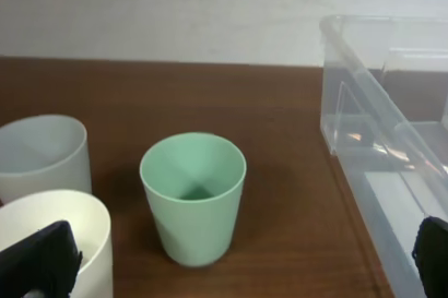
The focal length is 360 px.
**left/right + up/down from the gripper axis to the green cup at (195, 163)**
left: 46 millimeters / down: 98 millimeters

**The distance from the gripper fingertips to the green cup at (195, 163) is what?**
about 212 millimeters

